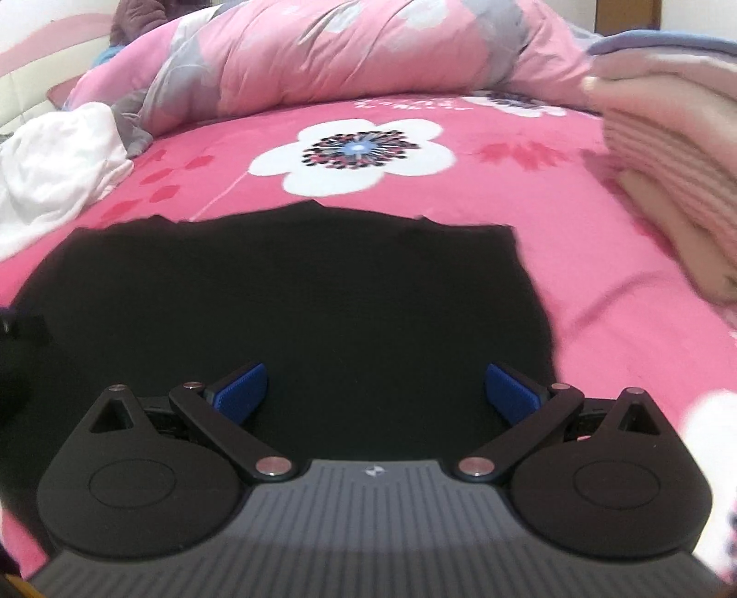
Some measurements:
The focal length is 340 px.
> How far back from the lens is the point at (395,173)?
The depth is 0.342 m.
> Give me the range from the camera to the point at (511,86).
Depth: 0.608 m.
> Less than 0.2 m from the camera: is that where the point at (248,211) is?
No
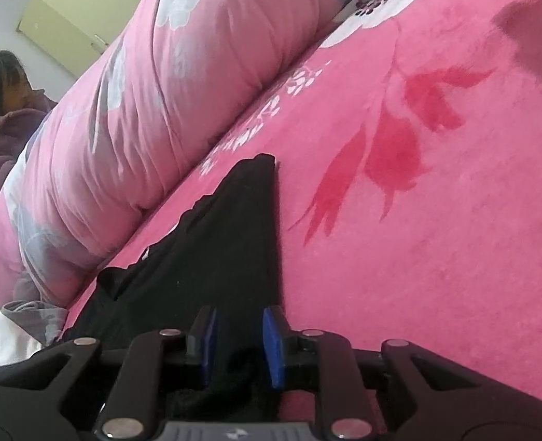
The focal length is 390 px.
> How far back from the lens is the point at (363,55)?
The depth is 0.328 m.
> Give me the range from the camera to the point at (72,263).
Depth: 0.605 m.
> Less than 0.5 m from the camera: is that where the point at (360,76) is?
Yes
